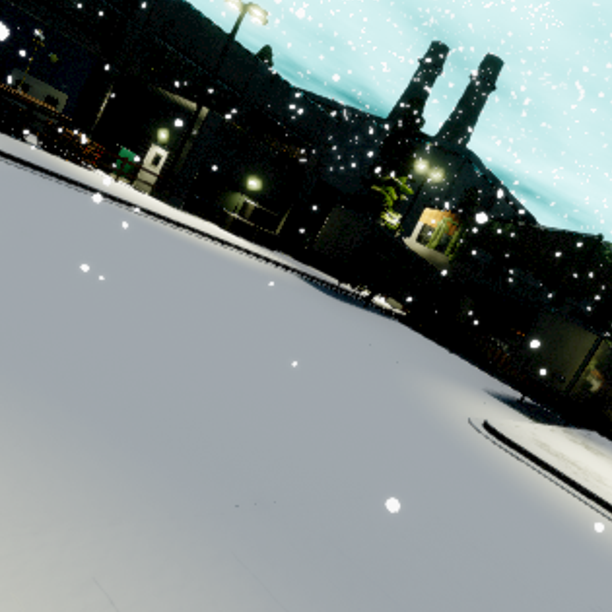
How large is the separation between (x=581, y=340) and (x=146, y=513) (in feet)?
70.9

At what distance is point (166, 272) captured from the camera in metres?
16.1

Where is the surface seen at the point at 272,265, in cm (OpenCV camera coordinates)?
(-155, -191, 3084)

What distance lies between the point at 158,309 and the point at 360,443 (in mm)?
4799

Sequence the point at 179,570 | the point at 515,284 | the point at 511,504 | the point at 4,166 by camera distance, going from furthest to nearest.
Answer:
the point at 515,284 > the point at 4,166 > the point at 511,504 > the point at 179,570

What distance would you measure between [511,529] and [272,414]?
170 inches

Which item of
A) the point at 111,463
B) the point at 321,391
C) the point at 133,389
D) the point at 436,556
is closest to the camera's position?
the point at 111,463

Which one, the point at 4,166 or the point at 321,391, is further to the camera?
the point at 4,166

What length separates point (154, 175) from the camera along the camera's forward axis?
100 feet

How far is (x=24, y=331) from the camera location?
803 cm

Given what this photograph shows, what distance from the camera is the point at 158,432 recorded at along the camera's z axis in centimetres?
704

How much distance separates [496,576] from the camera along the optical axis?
765 cm

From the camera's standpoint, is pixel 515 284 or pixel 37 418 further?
pixel 515 284

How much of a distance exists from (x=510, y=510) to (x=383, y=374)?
715 cm

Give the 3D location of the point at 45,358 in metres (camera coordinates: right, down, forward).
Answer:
(-3.07, 0.65, 7.54)

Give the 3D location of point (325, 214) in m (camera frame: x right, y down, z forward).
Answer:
(1.32, -5.61, 39.44)

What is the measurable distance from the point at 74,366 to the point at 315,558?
12.5ft

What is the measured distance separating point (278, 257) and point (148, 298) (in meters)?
21.7

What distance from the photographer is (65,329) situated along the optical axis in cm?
879

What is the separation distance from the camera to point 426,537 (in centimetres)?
778

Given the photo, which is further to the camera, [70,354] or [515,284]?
[515,284]

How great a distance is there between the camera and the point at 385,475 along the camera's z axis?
9.34m

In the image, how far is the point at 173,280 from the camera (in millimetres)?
15662
